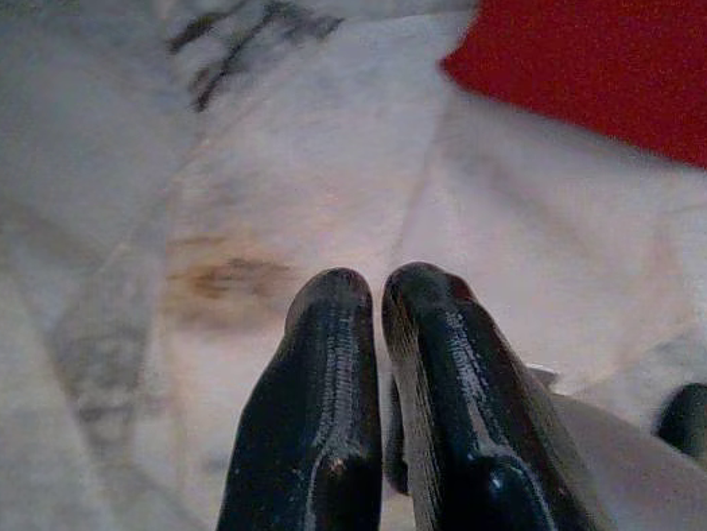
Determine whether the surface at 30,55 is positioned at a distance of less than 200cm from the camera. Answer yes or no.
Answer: yes
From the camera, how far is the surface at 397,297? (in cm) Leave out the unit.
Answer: 8.9
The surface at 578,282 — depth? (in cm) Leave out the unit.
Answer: 62.3
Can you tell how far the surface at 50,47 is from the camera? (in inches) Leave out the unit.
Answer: 31.9
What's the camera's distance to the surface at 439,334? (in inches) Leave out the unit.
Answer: 2.8
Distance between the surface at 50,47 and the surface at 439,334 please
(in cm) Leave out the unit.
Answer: 94.2
